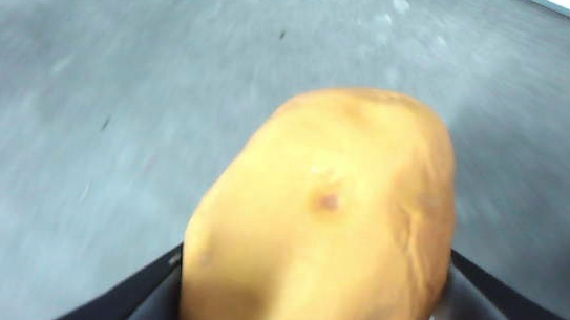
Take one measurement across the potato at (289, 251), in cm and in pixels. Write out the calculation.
Actual size ≈ 5.8 cm
Edge pixels: (183, 251), (449, 251)
Apparent size = 449 - 183 = 266 px
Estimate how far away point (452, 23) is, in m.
0.256
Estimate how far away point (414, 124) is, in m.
0.103
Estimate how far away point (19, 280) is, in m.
0.285
